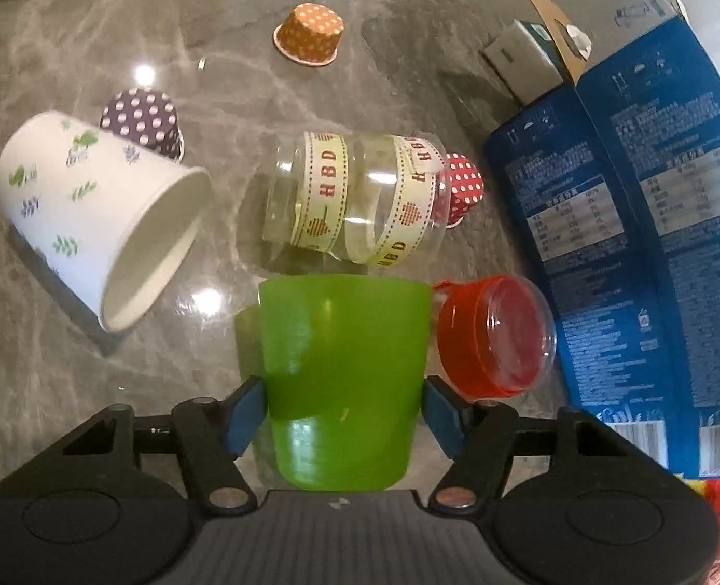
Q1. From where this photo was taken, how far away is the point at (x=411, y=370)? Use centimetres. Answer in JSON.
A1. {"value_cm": 13}

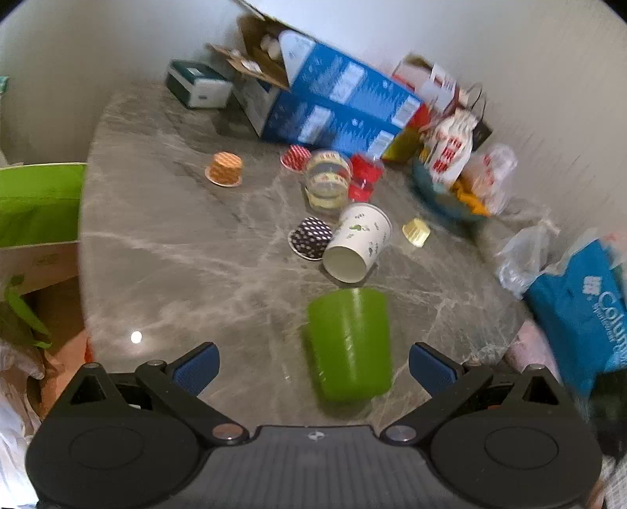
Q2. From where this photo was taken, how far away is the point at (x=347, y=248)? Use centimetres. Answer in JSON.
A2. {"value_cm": 31}

